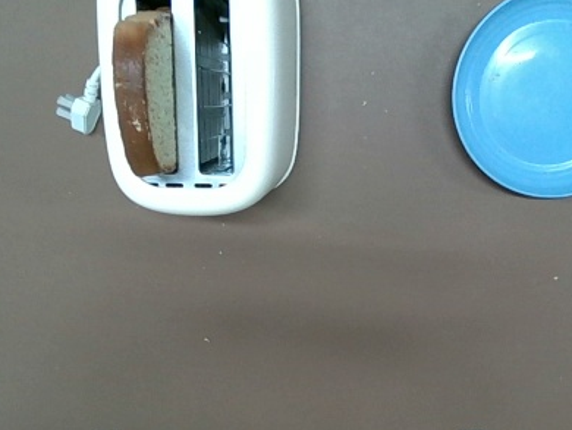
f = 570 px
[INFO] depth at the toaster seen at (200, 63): 426mm
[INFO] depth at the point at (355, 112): 560mm
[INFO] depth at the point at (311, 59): 555mm
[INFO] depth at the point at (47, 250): 625mm
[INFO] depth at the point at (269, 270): 602mm
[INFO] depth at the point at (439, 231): 574mm
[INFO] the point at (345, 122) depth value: 563mm
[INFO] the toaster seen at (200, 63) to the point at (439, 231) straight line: 294mm
